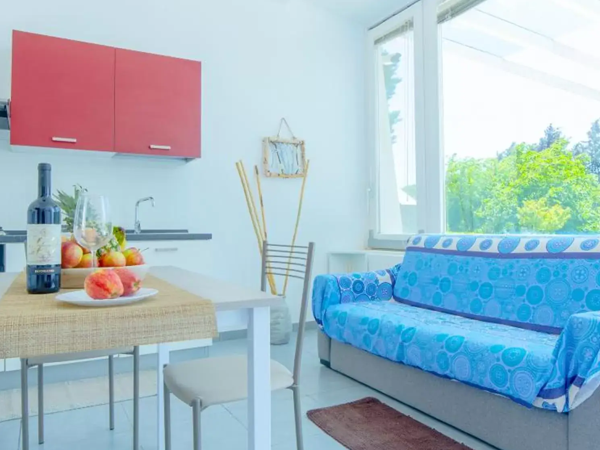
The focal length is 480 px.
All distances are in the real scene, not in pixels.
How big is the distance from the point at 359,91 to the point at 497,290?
2809 mm

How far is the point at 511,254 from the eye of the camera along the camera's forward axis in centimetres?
272

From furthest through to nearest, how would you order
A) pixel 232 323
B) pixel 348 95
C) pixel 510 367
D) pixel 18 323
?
pixel 348 95 > pixel 510 367 > pixel 232 323 > pixel 18 323

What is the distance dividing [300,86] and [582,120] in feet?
7.86

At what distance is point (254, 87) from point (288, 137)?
52cm

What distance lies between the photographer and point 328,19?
468 cm

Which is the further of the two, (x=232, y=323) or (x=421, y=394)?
(x=421, y=394)

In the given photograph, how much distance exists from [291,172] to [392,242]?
113 centimetres

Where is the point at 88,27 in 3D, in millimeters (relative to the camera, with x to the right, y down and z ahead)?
(-1533, -1423, 3563)

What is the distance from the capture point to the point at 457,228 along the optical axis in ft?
12.4

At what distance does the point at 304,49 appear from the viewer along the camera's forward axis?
4.52 meters

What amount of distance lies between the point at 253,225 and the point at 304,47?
1.75m

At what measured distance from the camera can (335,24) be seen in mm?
4724

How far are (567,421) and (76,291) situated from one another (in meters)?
1.73

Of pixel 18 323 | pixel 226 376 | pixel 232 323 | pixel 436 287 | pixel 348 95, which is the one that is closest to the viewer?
pixel 18 323

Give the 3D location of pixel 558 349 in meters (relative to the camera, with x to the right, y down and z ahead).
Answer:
(0.95, 0.46, 1.72)

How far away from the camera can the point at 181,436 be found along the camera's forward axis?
218 centimetres

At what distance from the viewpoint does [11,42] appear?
3252 millimetres

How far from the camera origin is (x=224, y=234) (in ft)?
13.2

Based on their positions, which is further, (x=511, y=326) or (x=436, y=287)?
(x=436, y=287)

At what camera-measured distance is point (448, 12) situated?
3949 mm

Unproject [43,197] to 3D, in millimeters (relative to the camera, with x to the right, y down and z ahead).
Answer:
(-677, -70, 1272)
